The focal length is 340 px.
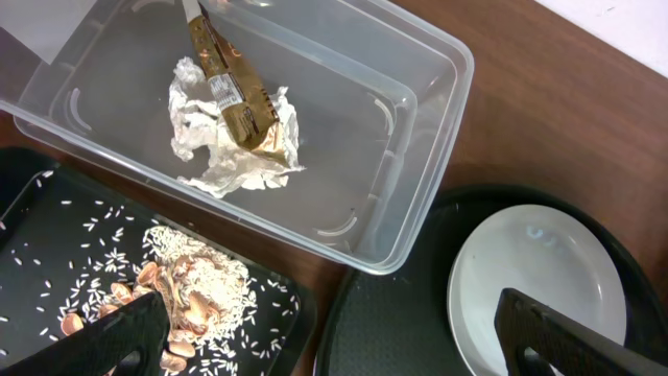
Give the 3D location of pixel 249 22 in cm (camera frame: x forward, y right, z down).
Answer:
(33.7, -8.5, -16.6)

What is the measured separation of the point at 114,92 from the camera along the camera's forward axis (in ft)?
0.992

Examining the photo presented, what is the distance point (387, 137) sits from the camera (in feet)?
1.123

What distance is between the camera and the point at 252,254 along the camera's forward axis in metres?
0.302

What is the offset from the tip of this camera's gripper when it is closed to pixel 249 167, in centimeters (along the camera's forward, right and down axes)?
(17.0, -6.6, -5.0)

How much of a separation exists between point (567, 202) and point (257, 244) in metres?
0.335

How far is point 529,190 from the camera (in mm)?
346

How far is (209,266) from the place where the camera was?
283mm

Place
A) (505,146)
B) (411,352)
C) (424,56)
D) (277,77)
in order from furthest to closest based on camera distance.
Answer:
(505,146), (277,77), (411,352), (424,56)

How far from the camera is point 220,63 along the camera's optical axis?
27.8cm

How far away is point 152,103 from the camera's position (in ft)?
1.006

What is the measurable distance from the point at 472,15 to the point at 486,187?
213 mm

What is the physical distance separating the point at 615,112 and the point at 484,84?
0.580ft

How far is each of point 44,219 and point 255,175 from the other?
0.178 meters

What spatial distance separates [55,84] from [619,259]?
0.564 metres

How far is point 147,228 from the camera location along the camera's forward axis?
285 millimetres

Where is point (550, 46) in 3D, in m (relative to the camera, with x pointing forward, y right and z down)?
(0.411, 0.264, -0.174)

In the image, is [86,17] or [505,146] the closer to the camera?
[86,17]

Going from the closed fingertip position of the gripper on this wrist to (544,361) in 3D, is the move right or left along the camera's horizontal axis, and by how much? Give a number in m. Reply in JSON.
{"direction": "right", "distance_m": 0.052}

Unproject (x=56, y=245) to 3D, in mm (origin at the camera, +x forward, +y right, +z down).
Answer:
(270, -225, 46)

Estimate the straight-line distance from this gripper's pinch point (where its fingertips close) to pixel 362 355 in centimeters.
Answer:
23.7

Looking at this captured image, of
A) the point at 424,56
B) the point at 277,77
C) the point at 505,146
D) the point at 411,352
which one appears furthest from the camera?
the point at 505,146

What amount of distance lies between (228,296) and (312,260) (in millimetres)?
78

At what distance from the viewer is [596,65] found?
0.418 metres

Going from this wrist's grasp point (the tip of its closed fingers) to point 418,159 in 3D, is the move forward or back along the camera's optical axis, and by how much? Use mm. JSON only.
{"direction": "forward", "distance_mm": 188}

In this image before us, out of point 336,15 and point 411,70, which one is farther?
point 411,70
